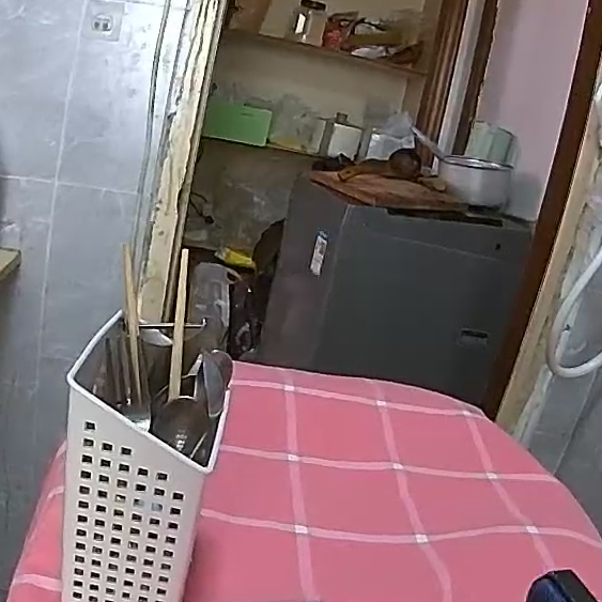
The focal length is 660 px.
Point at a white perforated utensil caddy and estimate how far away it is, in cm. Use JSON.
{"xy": [135, 493], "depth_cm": 32.4}
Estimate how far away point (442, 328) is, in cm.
151.2
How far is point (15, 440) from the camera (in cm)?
114.2
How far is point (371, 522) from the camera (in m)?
0.540
